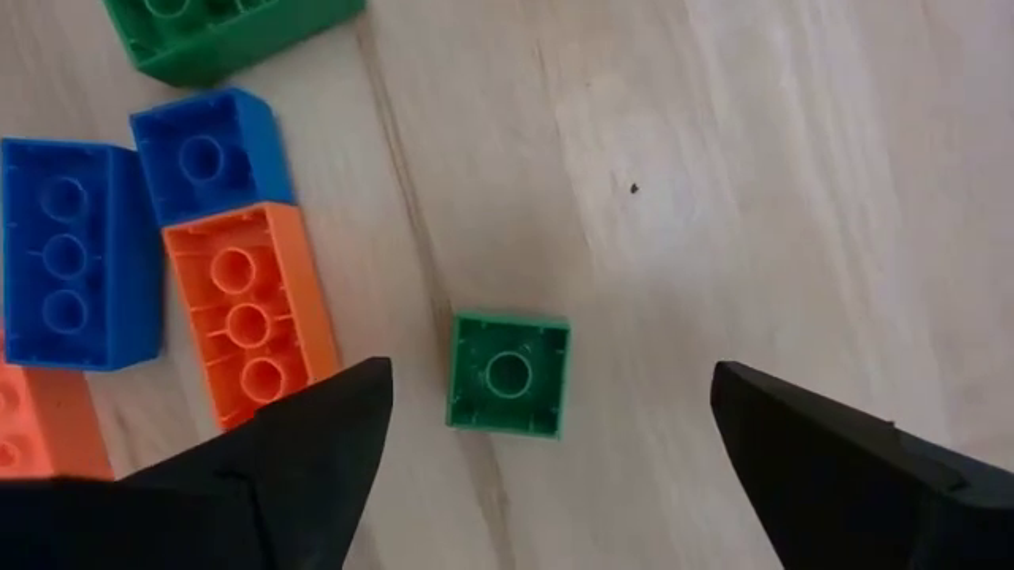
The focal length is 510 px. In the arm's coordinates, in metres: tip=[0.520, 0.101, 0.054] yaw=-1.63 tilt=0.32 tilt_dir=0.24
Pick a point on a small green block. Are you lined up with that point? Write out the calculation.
Small green block: pixel (507, 376)
Going straight down, the gripper lands at: (559, 346)
Gap right in the picture ≈ -0.015 m
Gap up in the picture ≈ -0.008 m
Picture right, in the arm's axes = (cos(yaw), sin(yaw)) = (cos(-1.63), sin(-1.63)) = (-0.059, -0.998)
Picture up, in the arm's axes = (-sin(yaw), cos(yaw)) = (0.998, -0.059)
Move = gap right · picture right + gap up · picture up = -0.015 · (-0.059, -0.998) + (-0.008) · (0.998, -0.059) = (-0.007, 0.015) m
Goal = tip + move = (0.520, 0.101) + (-0.007, 0.015) = (0.513, 0.116) m
Distance to move = √((-0.007)² + 0.015²) = 0.017 m
Lined up (within 0.02 m)? 0.017 < 0.02, so yes
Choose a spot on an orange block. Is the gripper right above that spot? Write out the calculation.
Orange block: pixel (251, 323)
Going straight down, the gripper lands at: (559, 346)
Gap right in the picture ≈ -0.088 m
Gap up in the picture ≈ 0.006 m
Picture right, in the arm's axes = (cos(yaw), sin(yaw)) = (cos(-1.63), sin(-1.63)) = (-0.059, -0.998)
Picture up, in the arm's axes = (-sin(yaw), cos(yaw)) = (0.998, -0.059)
Move = gap right · picture right + gap up · picture up = -0.088 · (-0.059, -0.998) + 0.006 · (0.998, -0.059) = (0.011, 0.087) m
Goal = tip + move = (0.520, 0.101) + (0.011, 0.087) = (0.531, 0.188) m
Distance to move = √(0.011² + 0.087²) = 0.088 m
Lined up (within 0.02 m)? 0.088 ≥ 0.02, so no
